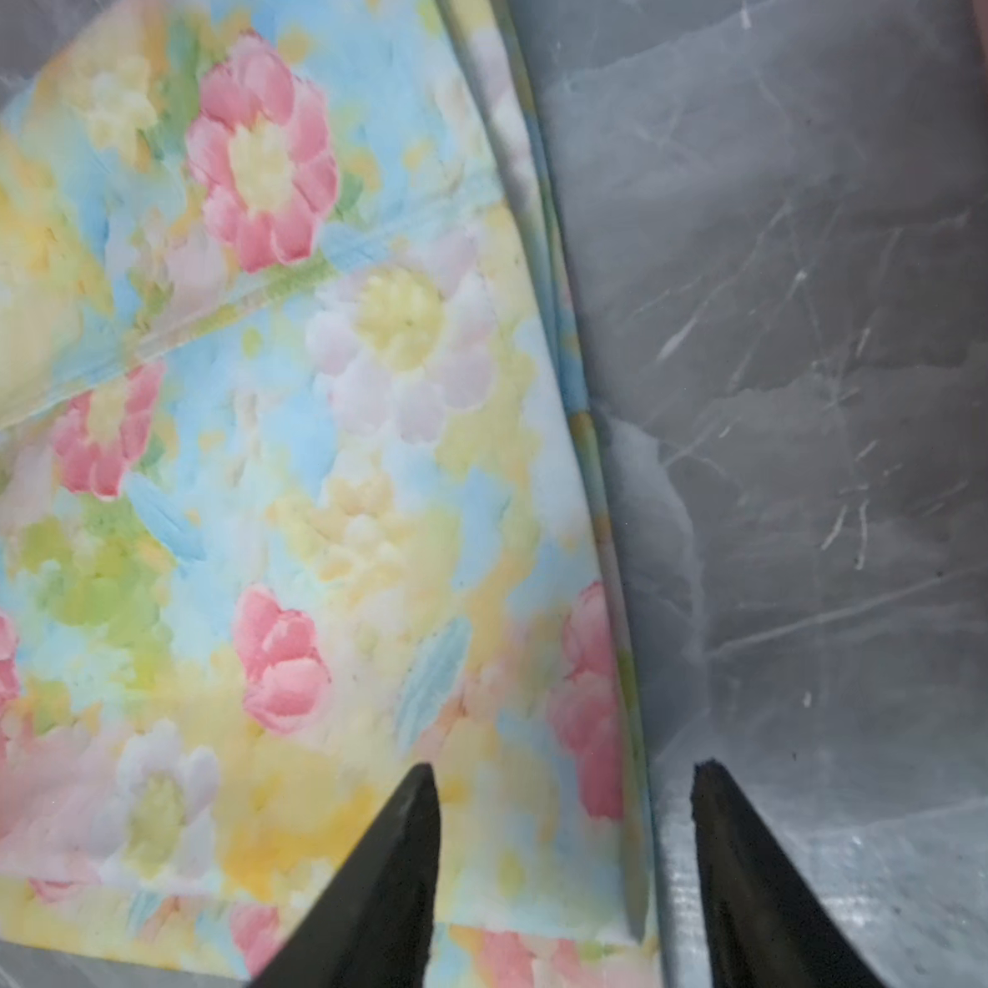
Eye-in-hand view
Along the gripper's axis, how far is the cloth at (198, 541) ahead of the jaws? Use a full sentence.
Depth-wise, along the approach, the cloth at (198, 541) lies in front of the fingers by 61 millimeters.
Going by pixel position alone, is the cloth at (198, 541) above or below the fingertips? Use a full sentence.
In the photo, the cloth at (198, 541) is above the fingertips.
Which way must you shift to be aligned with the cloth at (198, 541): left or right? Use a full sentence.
Relative to the gripper, the cloth at (198, 541) is on the left.
